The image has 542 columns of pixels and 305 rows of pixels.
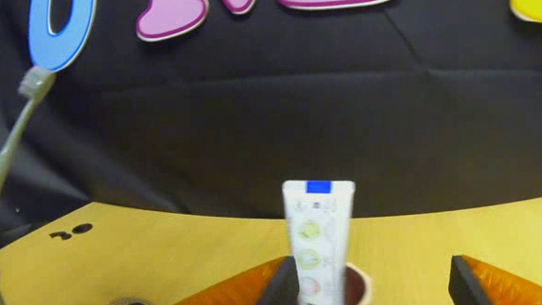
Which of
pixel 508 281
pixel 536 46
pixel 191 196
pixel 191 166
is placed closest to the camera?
pixel 508 281

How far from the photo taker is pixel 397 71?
32.1 cm

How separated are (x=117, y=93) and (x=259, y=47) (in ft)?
0.894

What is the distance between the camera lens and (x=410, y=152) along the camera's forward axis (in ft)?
1.204

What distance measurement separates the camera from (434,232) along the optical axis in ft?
1.149

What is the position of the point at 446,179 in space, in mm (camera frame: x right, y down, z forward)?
(246, 49, 369)

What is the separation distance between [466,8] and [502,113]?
0.167 meters

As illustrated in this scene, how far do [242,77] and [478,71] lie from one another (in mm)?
305

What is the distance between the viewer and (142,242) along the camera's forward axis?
1.547ft

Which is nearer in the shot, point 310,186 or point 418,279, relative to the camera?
point 310,186

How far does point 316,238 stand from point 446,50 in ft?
0.938

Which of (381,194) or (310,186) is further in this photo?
(381,194)

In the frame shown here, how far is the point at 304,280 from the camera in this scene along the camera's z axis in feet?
0.635

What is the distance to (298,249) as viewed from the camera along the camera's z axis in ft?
0.657

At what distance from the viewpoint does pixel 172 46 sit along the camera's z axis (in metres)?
0.384

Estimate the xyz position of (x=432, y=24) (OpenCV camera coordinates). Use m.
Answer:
(0.181, -0.173, 0.282)

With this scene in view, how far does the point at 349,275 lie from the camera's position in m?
0.198
